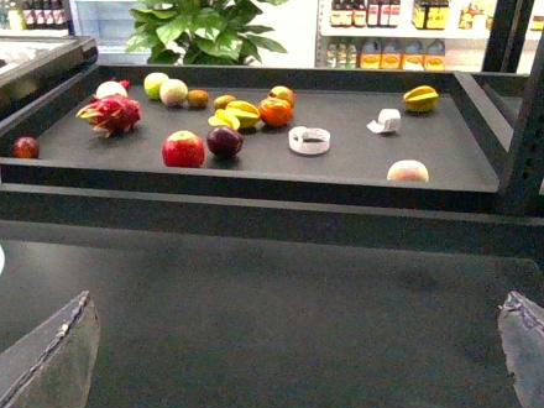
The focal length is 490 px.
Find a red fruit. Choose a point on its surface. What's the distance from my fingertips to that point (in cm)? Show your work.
Where the fingertips would meet: at (286, 304), depth ≈ 10.0 cm
Red fruit: at (182, 147), depth ≈ 108.4 cm
Forward = object depth - fingertip depth = 108.4 - 10.0 = 98.4 cm
Right of the fingertips ≈ -15.1 cm
Down from the fingertips ≈ -12.4 cm
Distance = sqrt(forward^2 + right^2 + down^2) = sqrt(98.4^2 + (-15.1)^2 + (-12.4)^2) = 100.3 cm
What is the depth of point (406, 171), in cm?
98.6
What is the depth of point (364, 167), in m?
1.10
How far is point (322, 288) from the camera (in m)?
0.75
